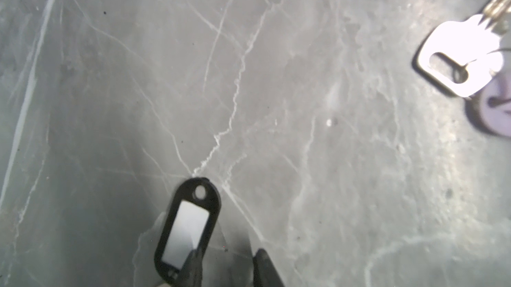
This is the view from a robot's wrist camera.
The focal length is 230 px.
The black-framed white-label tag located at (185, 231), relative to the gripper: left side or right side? Left
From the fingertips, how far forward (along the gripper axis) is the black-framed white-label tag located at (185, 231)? 1.7 cm
